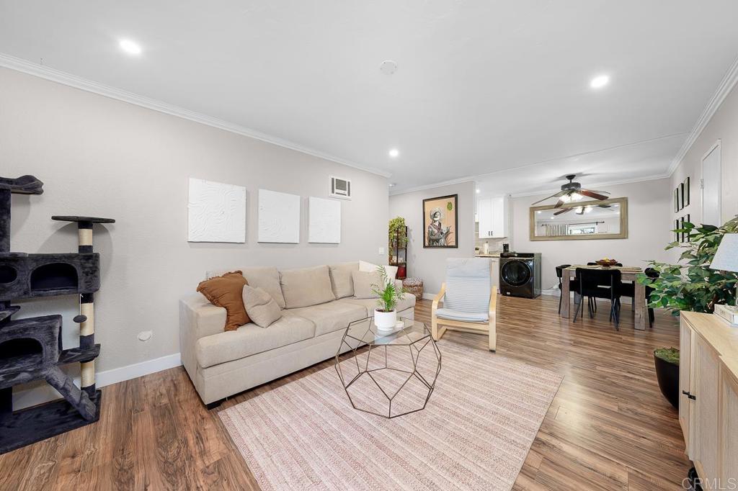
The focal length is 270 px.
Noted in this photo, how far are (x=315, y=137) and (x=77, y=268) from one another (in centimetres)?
253

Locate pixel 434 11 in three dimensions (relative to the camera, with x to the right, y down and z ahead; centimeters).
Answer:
(38, -137, 158)

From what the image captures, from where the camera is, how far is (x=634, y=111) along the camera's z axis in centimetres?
271

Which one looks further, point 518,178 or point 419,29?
point 518,178

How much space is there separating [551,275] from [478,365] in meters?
4.90

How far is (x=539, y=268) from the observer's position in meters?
6.30

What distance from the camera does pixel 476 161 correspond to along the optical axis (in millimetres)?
4363

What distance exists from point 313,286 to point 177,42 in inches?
95.1

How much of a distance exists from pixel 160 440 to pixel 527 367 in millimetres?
2939

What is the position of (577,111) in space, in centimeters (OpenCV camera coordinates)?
(210, -135, 272)

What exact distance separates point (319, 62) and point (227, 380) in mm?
2484

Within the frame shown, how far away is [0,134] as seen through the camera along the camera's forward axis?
1.94m

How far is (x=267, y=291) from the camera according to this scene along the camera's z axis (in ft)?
9.27

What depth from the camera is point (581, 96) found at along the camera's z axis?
2459 millimetres

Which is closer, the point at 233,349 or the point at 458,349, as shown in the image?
the point at 233,349

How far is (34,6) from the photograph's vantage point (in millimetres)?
1531

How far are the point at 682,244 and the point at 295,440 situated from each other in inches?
217

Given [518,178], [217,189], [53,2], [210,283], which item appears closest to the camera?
[53,2]

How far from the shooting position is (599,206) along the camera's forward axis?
557 centimetres

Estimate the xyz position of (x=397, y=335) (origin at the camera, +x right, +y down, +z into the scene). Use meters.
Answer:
(0.23, 0.73, 2.19)

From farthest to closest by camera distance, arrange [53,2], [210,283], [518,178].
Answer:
[518,178], [210,283], [53,2]

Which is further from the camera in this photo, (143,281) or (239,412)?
(143,281)

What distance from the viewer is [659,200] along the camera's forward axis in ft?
16.8
